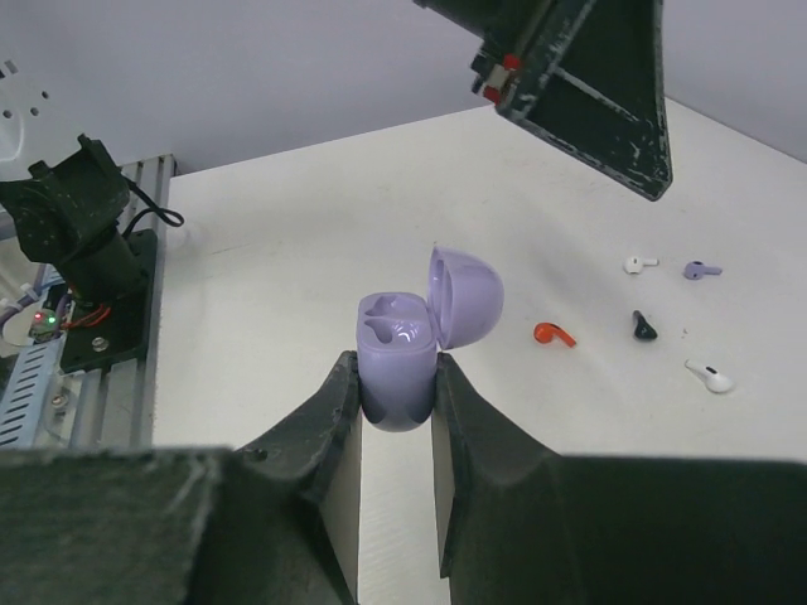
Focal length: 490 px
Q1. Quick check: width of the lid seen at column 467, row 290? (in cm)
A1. Roughly 1.9 cm

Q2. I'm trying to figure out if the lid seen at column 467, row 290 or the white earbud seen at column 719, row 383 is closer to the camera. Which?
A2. The lid

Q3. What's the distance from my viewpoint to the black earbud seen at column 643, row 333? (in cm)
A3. Roughly 37.6 cm

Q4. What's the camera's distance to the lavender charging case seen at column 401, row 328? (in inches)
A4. Roughly 4.9 in

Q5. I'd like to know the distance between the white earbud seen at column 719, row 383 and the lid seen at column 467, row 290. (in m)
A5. Roughly 0.305 m

